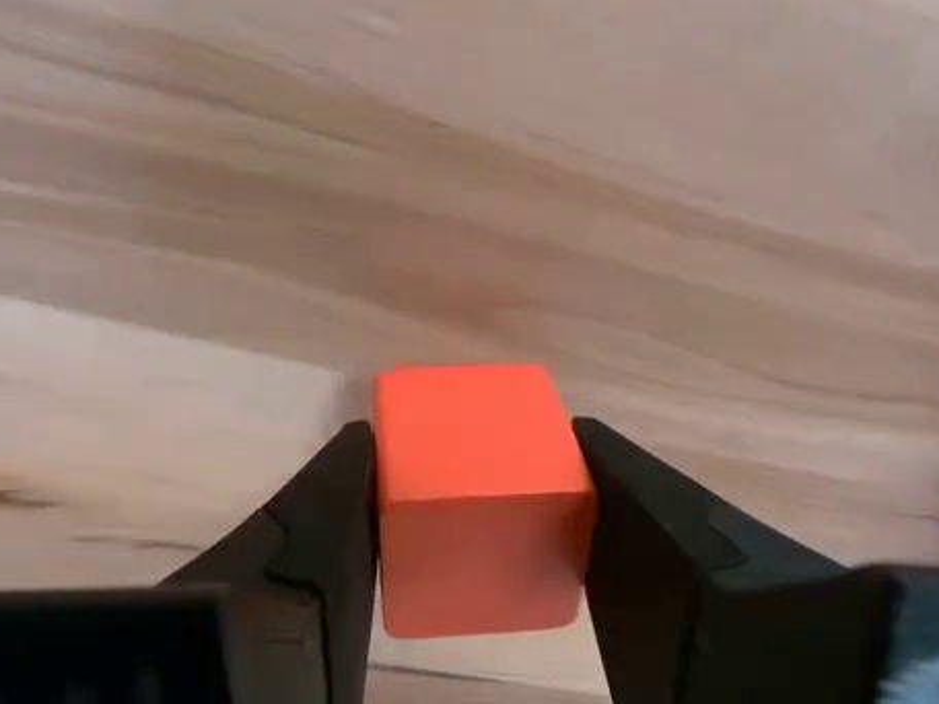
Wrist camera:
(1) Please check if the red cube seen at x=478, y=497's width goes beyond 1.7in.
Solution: no
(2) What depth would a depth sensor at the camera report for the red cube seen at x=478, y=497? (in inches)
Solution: That's 3.2in.
